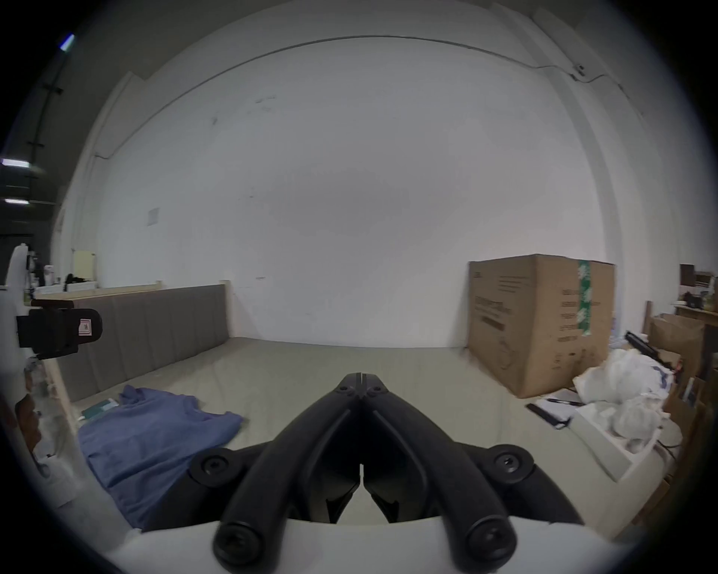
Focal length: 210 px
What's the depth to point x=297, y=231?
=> Around 120.6 centimetres.
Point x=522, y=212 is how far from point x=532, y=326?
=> Around 90.5 centimetres.
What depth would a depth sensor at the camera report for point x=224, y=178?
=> Around 124.0 centimetres.
